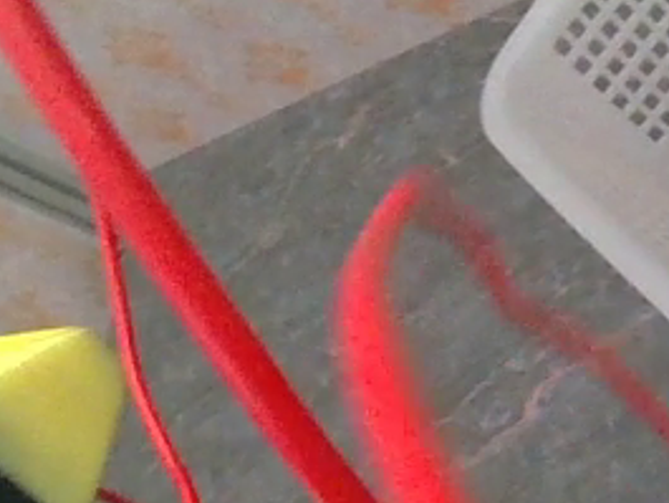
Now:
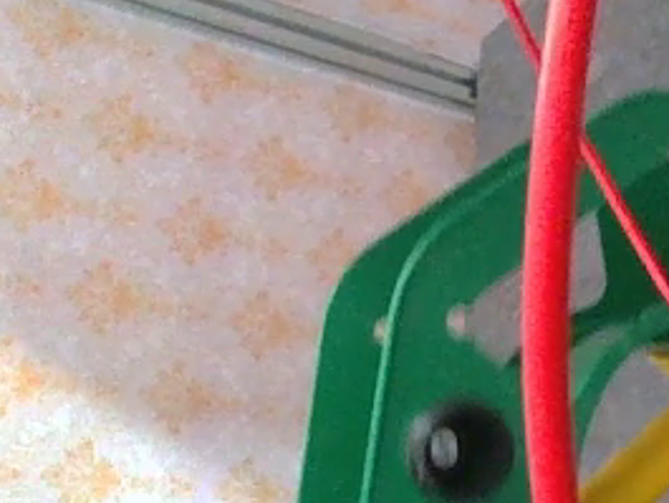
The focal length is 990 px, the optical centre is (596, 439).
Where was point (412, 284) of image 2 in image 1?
moved
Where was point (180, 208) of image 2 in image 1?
out of view
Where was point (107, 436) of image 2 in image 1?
out of view
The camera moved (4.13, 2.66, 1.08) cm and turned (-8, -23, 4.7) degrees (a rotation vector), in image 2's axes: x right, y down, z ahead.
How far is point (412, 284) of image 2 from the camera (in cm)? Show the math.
Match in image 1: it moved, so can't triangulate
Depth ≈ 28.3 cm
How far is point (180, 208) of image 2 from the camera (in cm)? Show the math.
Match in image 1: out of view, so can't triangulate
Depth ≈ 81.6 cm
